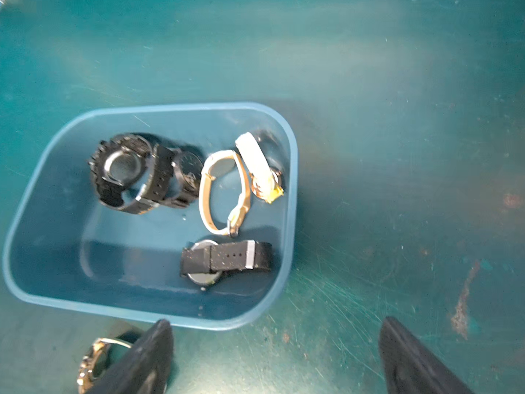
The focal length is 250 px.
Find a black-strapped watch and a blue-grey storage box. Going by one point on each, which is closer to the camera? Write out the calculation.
Black-strapped watch: pixel (210, 259), depth ≈ 22.3 cm
Blue-grey storage box: pixel (91, 259), depth ≈ 25.9 cm
Depths: 22.3 < 25.9
Closer to the camera: black-strapped watch
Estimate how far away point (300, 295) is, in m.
0.218
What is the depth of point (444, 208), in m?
0.221
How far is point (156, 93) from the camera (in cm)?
32.7
